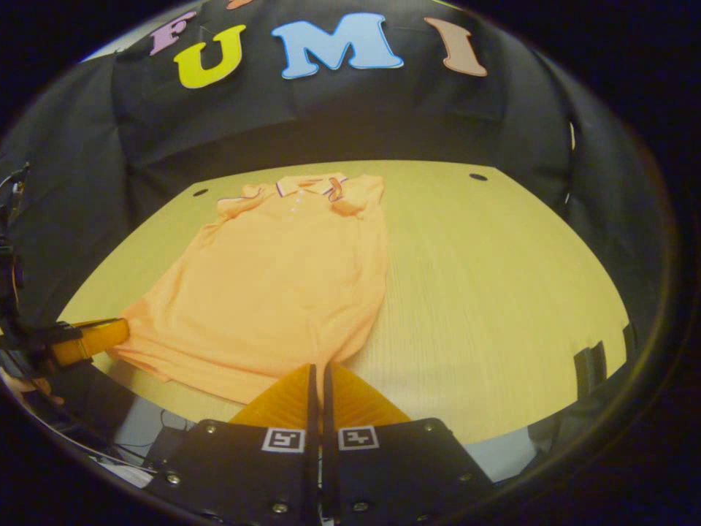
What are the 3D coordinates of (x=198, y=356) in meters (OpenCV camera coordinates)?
(-0.143, 0.104, 0.174)

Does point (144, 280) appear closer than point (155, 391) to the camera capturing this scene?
No

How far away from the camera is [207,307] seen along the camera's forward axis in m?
0.230

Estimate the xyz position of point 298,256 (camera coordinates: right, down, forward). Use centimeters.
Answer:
(-6.9, -1.1, 30.5)

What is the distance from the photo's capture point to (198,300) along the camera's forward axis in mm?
237

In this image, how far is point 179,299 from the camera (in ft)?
0.777

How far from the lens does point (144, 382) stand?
14.3cm

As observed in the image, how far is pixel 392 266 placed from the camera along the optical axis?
288 millimetres

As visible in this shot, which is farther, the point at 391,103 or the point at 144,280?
the point at 391,103

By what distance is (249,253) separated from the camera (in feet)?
1.017

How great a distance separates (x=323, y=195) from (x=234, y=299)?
1.026ft

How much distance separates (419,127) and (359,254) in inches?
22.01

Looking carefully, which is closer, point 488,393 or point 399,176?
point 488,393

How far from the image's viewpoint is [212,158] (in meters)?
0.641

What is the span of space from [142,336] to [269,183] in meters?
0.526

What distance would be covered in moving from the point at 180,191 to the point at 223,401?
94.5 centimetres

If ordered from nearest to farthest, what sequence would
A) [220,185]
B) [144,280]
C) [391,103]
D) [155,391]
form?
[155,391] → [144,280] → [391,103] → [220,185]

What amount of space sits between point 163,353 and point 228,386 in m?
0.094

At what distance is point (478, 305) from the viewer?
0.230 metres

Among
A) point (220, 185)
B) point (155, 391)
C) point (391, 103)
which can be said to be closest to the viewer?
point (155, 391)

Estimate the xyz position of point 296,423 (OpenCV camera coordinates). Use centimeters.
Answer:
(-2.0, 7.7, 7.5)

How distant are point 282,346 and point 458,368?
0.163m

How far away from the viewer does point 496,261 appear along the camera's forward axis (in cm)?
28.4
